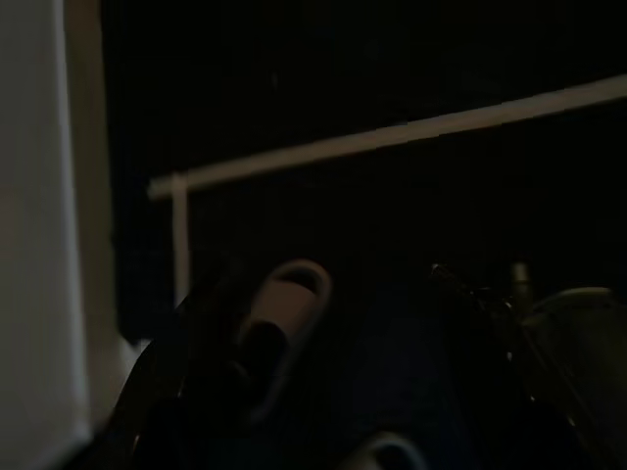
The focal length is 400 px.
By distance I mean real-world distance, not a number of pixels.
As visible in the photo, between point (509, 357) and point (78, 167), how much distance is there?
0.81 metres

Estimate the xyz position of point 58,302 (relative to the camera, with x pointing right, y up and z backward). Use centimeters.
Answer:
(-43.9, -11.5, -67.7)

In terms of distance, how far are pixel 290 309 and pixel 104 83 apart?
0.60 meters

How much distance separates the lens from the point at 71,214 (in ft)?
2.31

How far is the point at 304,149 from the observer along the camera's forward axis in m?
0.67

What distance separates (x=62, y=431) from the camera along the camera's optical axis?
66.8 cm

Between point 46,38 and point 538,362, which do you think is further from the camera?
point 46,38

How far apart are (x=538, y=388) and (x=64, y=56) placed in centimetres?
90.2

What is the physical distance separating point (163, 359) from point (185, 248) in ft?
2.23

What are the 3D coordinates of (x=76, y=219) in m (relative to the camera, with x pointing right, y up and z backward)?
(-0.428, 0.027, -0.712)

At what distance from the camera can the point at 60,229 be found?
69.2 cm

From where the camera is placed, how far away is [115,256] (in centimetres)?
76.2

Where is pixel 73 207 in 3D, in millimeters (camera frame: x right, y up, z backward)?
(-432, 50, -711)

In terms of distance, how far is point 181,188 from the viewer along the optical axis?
0.73 metres

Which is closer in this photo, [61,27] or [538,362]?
[538,362]

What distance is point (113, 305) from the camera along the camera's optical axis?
0.76 m

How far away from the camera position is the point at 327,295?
607mm

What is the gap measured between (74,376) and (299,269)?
1.452ft

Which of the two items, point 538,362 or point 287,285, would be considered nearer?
point 538,362

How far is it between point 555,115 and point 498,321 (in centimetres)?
61.6

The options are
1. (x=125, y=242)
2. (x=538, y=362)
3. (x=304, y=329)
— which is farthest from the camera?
(x=125, y=242)

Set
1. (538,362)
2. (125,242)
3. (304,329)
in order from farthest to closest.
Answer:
(125,242) > (304,329) > (538,362)

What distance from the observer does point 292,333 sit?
557 millimetres
